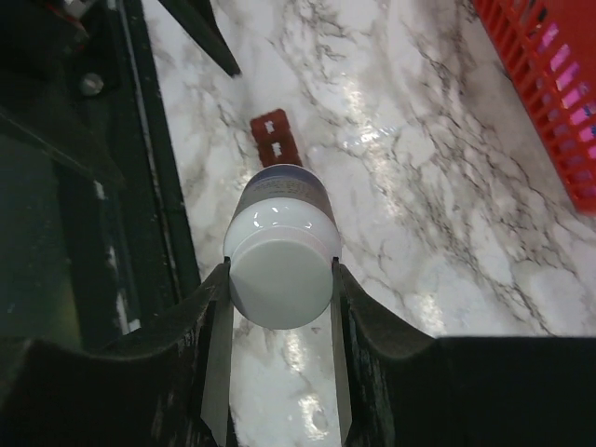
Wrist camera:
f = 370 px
point (178, 33) distance from lens	44.4 cm
point (270, 214) depth	14.2 cm
point (289, 116) camera distance	40.2 cm
camera-to-point (556, 130) distance	31.4 cm
camera range gap point (122, 209) over point (496, 119)	7.0 cm
distance from point (289, 116) to point (270, 214)	28.5 cm
point (419, 249) depth estimate	35.9 cm
